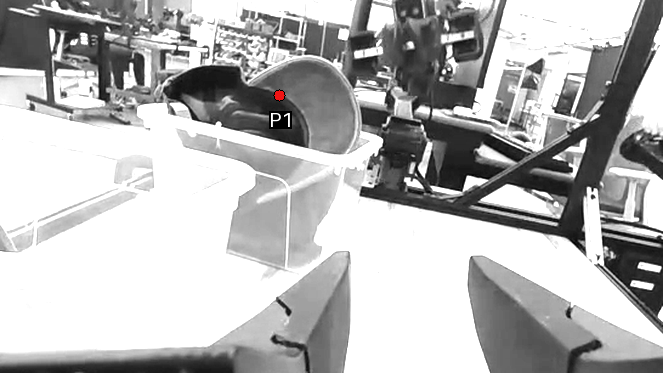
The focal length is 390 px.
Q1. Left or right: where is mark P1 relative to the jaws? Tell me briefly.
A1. Looks like left.

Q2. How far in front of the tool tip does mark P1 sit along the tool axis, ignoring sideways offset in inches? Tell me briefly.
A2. It's 14.4 inches.

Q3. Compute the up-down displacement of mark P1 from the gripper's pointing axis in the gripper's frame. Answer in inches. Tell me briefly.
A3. 0.7 inches up relative to the gripper axis.

